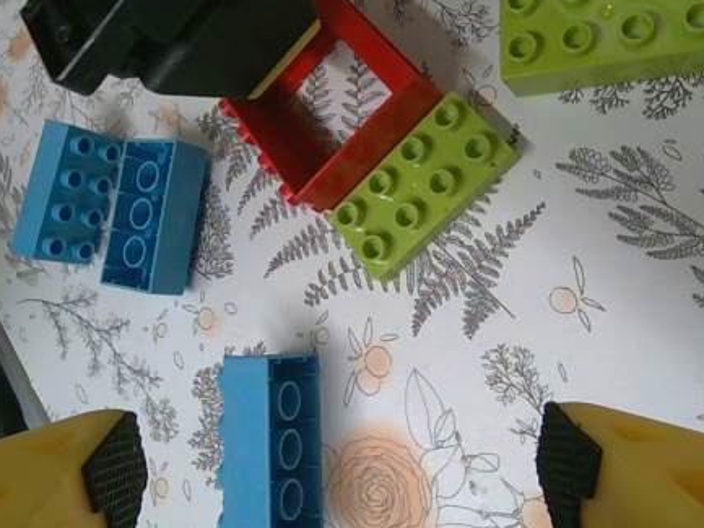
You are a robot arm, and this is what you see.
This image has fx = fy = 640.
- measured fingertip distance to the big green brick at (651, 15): 14.9 cm
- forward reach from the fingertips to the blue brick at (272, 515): 6.9 cm
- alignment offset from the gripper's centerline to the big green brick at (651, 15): right 8.9 cm, up 4.2 cm
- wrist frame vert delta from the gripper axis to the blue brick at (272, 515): down 10.6 cm
